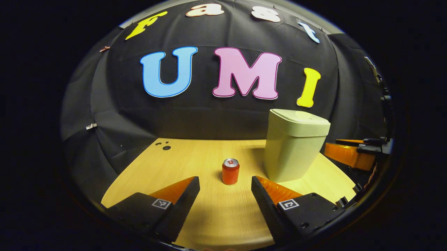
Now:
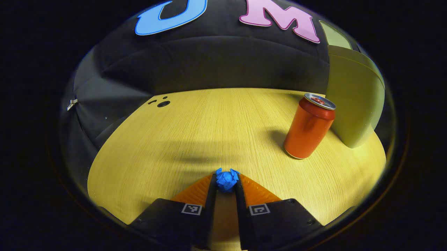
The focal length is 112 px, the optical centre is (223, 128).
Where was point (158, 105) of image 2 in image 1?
[162, 148]
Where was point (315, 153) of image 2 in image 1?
[240, 184]
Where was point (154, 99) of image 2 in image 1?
[160, 141]
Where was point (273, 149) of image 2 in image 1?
[217, 180]
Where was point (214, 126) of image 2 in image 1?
[193, 167]
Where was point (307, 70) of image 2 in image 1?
[267, 123]
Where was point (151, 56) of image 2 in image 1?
[158, 114]
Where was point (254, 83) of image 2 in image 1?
[225, 137]
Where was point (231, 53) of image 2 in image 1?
[208, 119]
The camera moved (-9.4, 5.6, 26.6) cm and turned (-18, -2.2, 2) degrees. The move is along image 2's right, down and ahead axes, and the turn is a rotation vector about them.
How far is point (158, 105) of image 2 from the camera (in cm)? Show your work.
In image 1: (162, 148)
Lens distortion: too large to triangulate
Depth ≈ 37.3 cm
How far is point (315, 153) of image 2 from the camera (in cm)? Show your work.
In image 1: (240, 184)
Lens distortion: too large to triangulate
Depth ≈ 16.0 cm
